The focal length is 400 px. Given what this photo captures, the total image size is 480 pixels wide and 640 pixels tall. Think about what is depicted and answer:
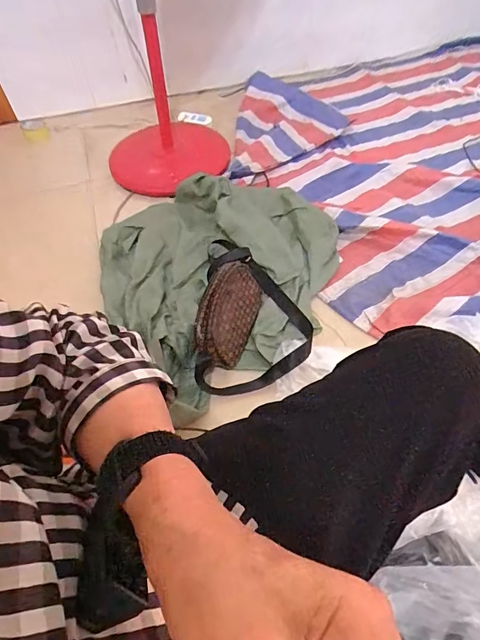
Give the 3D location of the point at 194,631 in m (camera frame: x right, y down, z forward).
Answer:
(-0.015, 0.100, 0.129)

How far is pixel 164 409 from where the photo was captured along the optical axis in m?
0.262

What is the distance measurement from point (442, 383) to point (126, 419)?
11.65 inches

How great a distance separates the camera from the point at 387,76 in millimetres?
1718

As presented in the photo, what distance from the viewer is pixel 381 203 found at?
4.001ft

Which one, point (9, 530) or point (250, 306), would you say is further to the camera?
point (250, 306)

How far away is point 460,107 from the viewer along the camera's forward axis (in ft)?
5.045

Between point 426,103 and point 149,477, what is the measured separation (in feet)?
5.954

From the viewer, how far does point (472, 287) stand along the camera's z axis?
1.013 m

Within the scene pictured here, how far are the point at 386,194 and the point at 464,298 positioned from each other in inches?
17.57

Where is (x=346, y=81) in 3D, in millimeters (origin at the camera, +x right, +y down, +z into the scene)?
(447, -1003, 1701)

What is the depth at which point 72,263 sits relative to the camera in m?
1.861

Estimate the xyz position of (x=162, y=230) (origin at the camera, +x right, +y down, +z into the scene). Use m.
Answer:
(-0.236, -0.269, 1.223)

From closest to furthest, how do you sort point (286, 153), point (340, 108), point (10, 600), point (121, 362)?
point (10, 600) → point (121, 362) → point (286, 153) → point (340, 108)

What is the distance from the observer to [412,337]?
38.2 cm

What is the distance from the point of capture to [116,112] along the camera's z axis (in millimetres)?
1864

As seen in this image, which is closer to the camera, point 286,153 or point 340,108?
point 286,153

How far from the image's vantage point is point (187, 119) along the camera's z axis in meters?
1.639

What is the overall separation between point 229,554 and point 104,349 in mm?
170

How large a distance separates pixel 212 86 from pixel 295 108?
19.42 inches

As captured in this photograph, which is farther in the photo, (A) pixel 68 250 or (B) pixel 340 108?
(A) pixel 68 250

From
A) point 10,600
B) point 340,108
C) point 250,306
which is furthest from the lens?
point 340,108

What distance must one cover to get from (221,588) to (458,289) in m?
1.049
